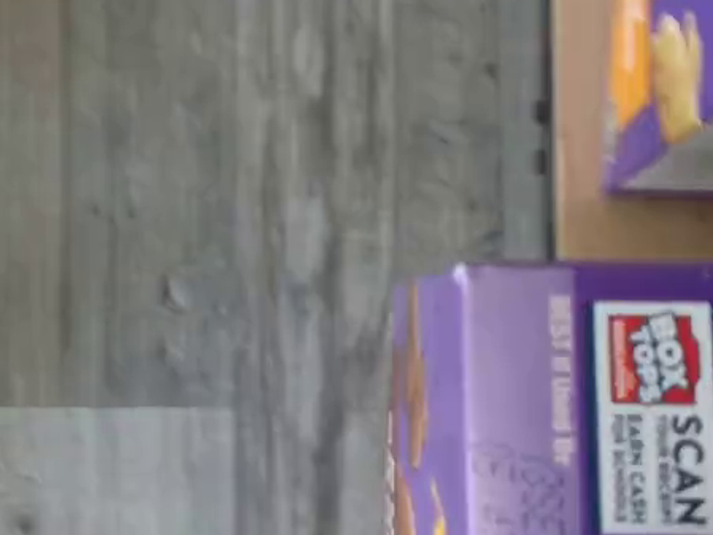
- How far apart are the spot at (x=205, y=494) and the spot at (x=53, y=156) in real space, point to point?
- 171mm
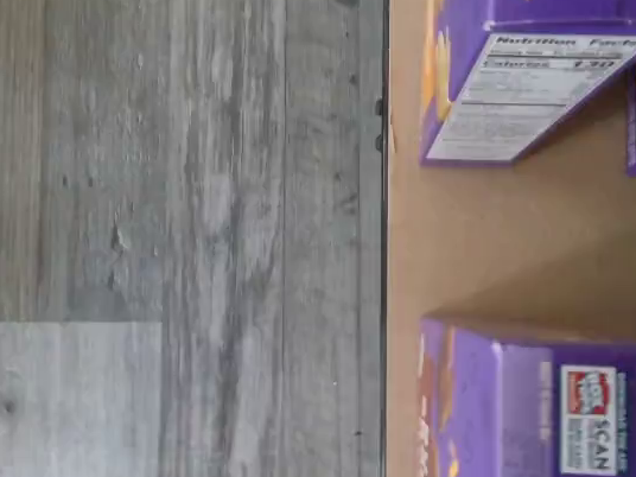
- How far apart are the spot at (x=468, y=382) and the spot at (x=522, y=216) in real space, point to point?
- 183mm
